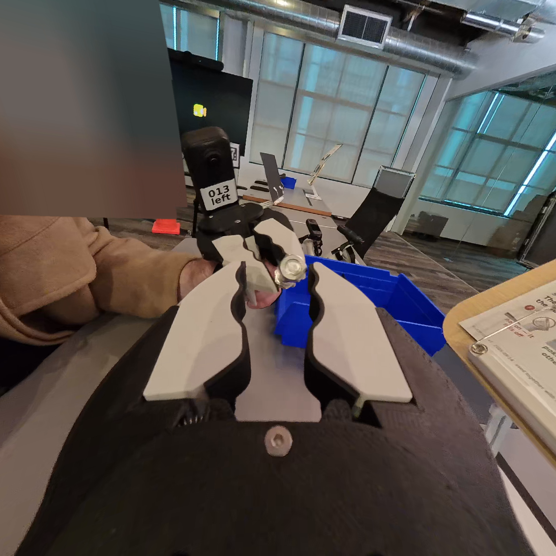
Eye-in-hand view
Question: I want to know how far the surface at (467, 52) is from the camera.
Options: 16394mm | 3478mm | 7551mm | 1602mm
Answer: 3478mm

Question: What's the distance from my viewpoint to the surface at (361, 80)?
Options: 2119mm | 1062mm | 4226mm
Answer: 4226mm

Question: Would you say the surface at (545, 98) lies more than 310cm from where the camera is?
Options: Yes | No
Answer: Yes

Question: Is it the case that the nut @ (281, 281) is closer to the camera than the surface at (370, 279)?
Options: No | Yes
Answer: Yes

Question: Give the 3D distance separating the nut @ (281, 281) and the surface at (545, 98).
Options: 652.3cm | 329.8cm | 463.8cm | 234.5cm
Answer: 652.3cm

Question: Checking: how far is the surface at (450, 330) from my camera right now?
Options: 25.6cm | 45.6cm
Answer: 25.6cm

